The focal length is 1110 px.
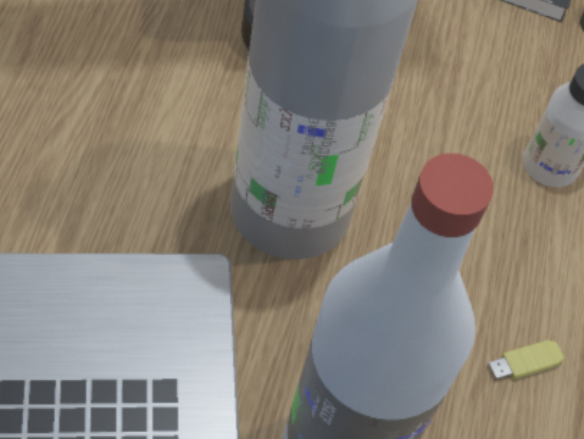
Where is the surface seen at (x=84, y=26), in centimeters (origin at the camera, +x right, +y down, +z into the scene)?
(-16.1, -14.9, 86.7)

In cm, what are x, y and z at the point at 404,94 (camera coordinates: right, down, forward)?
(8.7, -9.6, 86.8)

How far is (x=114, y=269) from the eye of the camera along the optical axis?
0.74 m

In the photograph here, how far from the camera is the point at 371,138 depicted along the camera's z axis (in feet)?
2.26

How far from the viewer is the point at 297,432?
630mm

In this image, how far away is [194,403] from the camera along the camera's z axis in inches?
27.26

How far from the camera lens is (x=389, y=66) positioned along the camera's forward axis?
628mm

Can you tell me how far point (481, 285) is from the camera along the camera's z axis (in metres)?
0.78

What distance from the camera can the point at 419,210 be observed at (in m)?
0.45

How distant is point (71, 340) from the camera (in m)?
0.71

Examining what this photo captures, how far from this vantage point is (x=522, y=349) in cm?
74.8
